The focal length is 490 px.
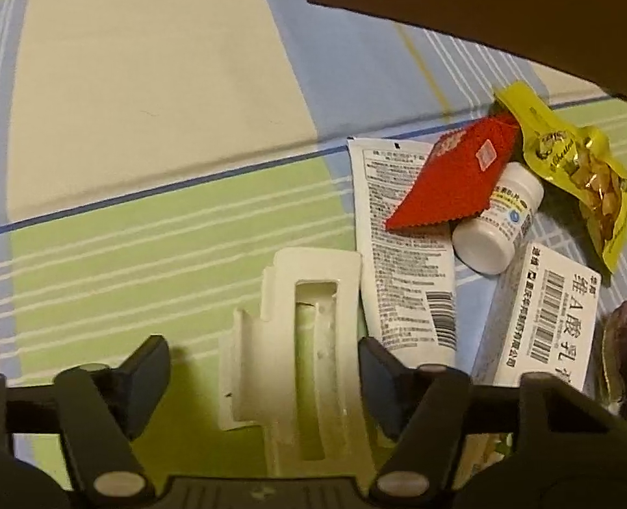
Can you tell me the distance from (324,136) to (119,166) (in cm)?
9.4

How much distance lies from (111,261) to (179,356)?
4.9 cm

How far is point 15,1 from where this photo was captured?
23.1cm

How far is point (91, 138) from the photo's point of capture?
0.667 ft

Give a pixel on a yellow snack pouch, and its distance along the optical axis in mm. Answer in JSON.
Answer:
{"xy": [574, 167], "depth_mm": 209}

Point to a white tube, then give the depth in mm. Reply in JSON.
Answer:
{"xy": [405, 252], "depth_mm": 189}

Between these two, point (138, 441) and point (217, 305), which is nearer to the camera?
point (138, 441)

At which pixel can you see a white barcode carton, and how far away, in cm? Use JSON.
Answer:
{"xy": [544, 323], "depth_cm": 16.9}

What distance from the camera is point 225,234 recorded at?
0.642 feet

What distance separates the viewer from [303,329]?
0.175m

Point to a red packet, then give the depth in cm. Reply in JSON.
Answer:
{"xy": [457, 174], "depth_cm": 17.8}

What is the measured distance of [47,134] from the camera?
0.660ft

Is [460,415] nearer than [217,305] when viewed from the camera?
Yes

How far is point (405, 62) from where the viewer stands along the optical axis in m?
0.243

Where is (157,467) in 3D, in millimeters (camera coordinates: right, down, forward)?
(-55, 79, 158)

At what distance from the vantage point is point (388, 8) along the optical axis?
0.811 feet

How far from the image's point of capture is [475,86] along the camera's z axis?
0.802 feet

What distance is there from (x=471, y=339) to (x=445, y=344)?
3.3 cm

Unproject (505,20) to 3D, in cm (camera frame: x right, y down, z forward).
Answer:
(11.2, -13.0, 23.6)

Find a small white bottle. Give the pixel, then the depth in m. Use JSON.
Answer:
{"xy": [499, 219], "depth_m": 0.185}

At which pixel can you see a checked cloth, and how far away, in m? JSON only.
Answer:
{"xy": [80, 141], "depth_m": 0.202}

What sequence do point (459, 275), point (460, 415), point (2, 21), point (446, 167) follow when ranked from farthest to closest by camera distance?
point (2, 21)
point (459, 275)
point (446, 167)
point (460, 415)

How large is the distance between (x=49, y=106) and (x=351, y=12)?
0.174m
